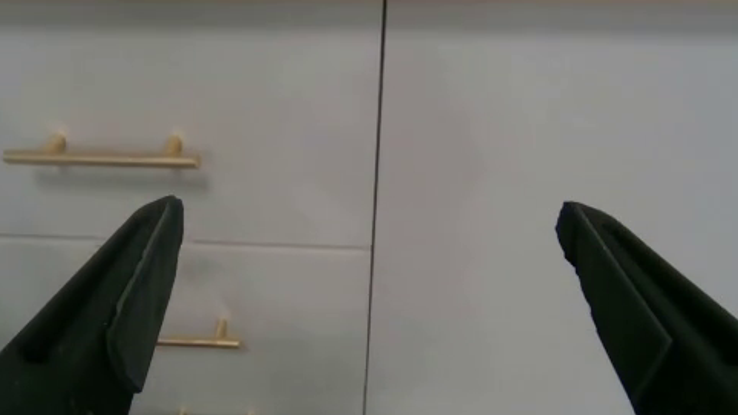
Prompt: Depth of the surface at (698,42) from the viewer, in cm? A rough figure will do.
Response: Approximately 32 cm.

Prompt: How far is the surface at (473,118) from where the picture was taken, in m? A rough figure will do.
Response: About 0.36 m.

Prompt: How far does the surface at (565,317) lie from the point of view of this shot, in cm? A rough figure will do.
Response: Approximately 53 cm.

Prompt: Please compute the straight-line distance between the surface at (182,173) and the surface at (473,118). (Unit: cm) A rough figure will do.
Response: My estimate is 22 cm.

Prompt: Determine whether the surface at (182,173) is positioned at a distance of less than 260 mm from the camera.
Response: no

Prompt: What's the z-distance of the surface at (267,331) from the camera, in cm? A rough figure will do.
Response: About 53 cm.

